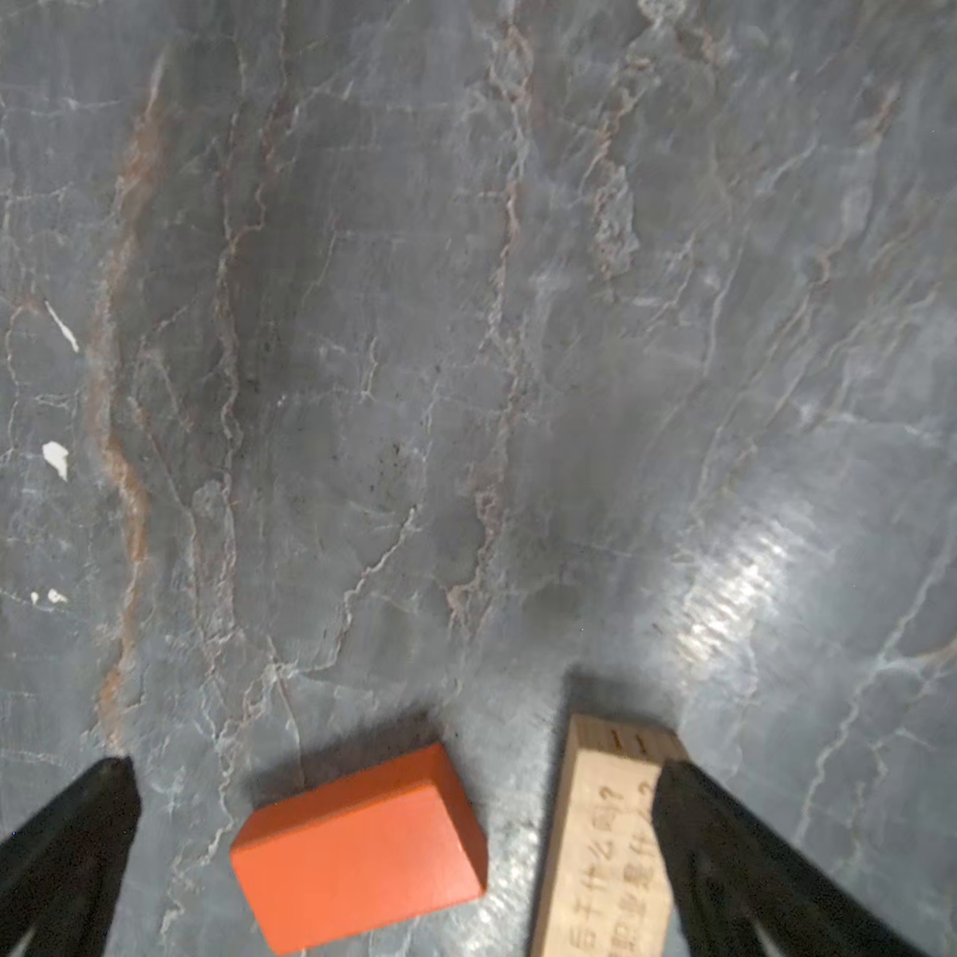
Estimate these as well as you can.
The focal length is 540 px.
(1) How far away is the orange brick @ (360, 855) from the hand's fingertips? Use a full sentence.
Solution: Measured from the fingertips, the orange brick @ (360, 855) is 52 millimeters away.
